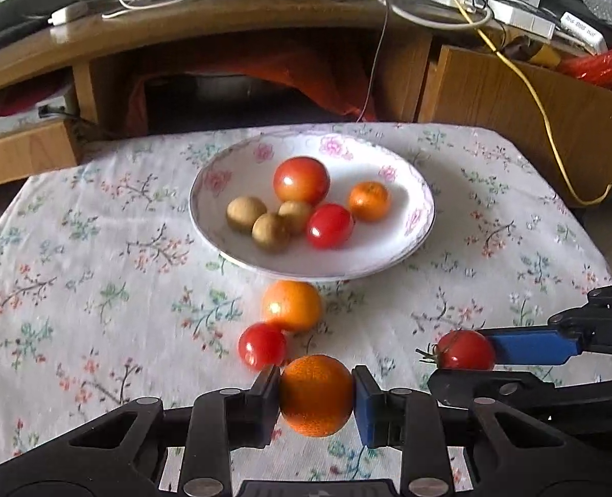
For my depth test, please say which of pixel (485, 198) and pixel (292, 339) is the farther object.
Pixel (485, 198)

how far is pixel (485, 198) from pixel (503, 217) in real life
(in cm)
Around 3.0 centimeters

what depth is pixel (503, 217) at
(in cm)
Around 31.1 centimeters

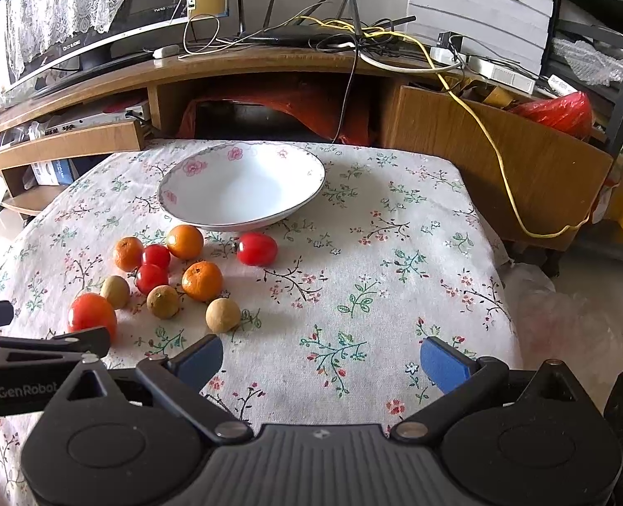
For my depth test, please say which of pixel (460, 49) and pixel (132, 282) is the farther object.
Pixel (460, 49)

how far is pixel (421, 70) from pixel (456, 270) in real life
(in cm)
Around 30.0 centimeters

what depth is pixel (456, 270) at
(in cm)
Around 25.1 centimeters

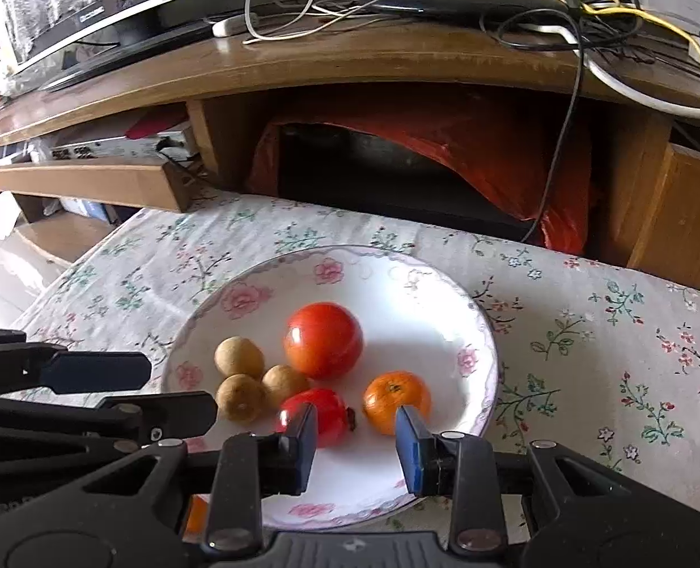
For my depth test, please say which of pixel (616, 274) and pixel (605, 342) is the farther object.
Pixel (616, 274)

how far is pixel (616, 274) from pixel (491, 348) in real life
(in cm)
Around 14.1 centimeters

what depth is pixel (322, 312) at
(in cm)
Around 22.0 centimeters

